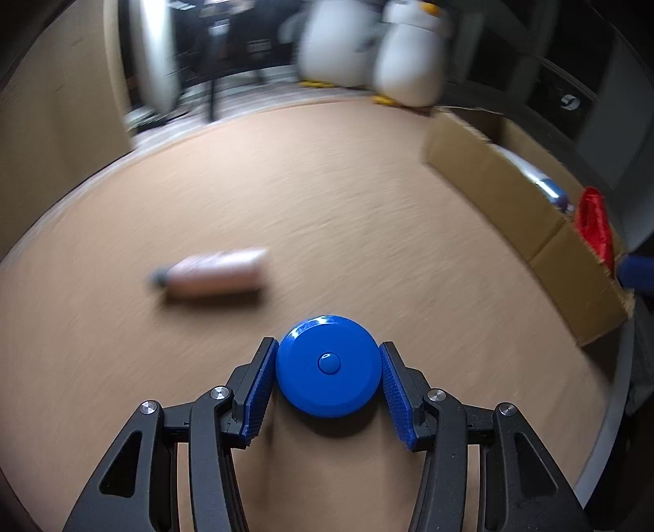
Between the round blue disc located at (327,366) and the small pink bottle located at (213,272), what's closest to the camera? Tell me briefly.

That would be the round blue disc.

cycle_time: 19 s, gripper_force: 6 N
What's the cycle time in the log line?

19 s

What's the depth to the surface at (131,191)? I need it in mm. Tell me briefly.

I'd say 180 mm.

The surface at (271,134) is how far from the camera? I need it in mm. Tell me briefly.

The depth is 231 mm.

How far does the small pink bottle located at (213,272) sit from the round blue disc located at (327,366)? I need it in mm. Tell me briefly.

About 77 mm.

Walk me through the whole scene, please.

A black two-fingered gripper with blue pads is holding a round blue object over a tan tabletop. A blurry pink bottle-like item lies on its side to the left, and an open cardboard box with a silver-and-blue item and something red sits on the right. Two white penguin figures stand at the back.

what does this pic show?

A gripper's view of a tan table, with a blue round item between its fingers, a pink item lying nearby and an open cardboard box off to the side.

